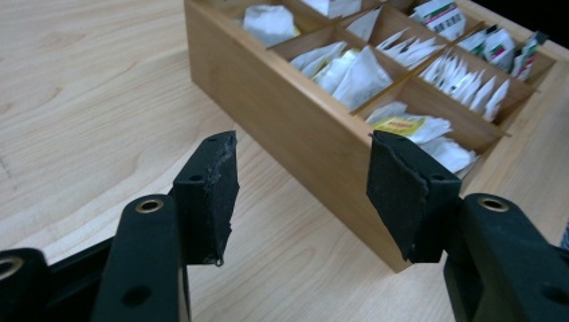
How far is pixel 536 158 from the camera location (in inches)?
11.00

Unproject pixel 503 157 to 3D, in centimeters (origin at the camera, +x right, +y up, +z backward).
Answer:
(12.2, 0.2, -16.1)

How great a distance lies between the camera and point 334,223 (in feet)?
0.659

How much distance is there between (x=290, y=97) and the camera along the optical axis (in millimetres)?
175

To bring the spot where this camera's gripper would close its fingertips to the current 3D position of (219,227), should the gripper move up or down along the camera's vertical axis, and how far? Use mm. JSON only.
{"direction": "down", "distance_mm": 17}

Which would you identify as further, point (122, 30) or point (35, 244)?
point (122, 30)

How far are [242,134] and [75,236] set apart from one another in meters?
0.127

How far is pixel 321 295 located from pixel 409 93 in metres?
0.146

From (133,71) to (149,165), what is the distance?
0.348 ft

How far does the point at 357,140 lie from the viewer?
15.3 cm

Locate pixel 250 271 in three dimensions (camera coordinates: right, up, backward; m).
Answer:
(-0.020, -0.066, -0.173)

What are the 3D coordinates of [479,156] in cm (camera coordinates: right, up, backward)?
(11.9, 0.3, -17.7)

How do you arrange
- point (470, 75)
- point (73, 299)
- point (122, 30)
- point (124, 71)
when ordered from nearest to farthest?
point (73, 299) → point (470, 75) → point (124, 71) → point (122, 30)

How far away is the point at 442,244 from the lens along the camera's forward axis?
7.7cm

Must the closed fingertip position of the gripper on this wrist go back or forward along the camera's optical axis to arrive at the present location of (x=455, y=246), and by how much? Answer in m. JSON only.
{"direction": "back", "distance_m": 0.040}

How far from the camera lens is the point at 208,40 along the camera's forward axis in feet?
0.687

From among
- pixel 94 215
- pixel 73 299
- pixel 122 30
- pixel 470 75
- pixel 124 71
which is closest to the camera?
pixel 73 299

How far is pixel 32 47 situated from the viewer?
25.5 centimetres

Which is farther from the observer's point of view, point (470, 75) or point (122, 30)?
point (122, 30)

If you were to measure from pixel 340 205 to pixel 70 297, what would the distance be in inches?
6.14

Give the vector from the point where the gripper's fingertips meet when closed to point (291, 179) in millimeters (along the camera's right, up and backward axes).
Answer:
(-4, -11, -104)

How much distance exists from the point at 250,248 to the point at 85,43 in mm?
248

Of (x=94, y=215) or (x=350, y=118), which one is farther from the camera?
(x=94, y=215)

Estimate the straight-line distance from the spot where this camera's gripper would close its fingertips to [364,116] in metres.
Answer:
0.079

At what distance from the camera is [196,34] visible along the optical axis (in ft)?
0.711

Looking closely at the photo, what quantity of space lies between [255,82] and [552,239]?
25.6 centimetres

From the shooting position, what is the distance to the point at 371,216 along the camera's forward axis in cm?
17.6
